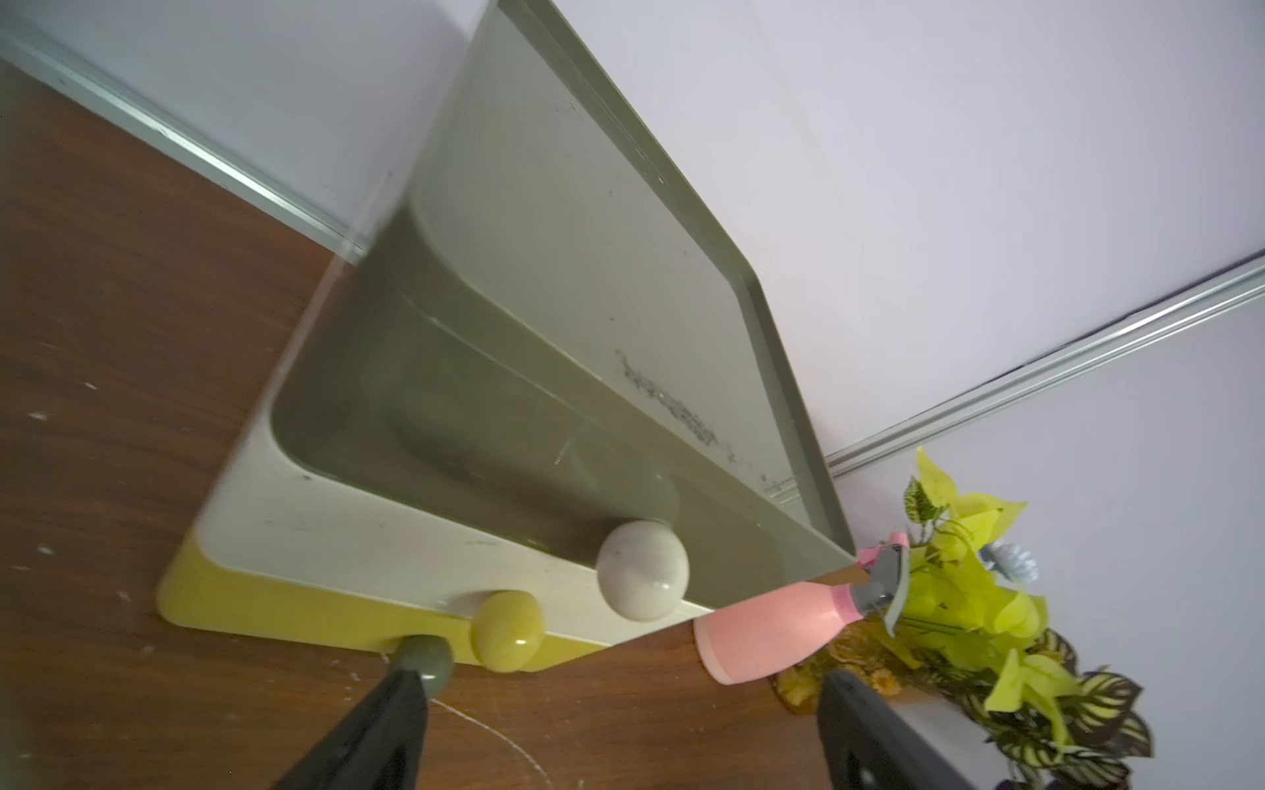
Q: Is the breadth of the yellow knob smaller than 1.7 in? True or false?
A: True.
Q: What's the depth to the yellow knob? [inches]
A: 6.5 in.
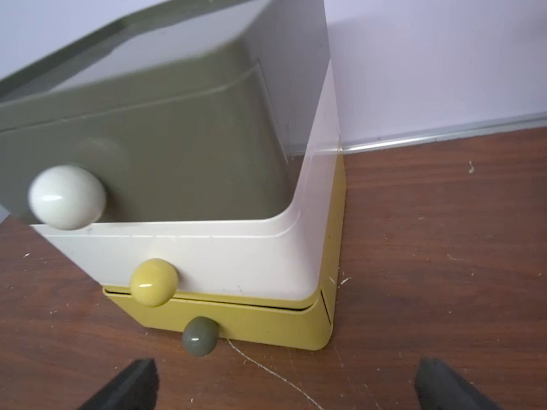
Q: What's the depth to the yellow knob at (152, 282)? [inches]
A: 6.9 in.
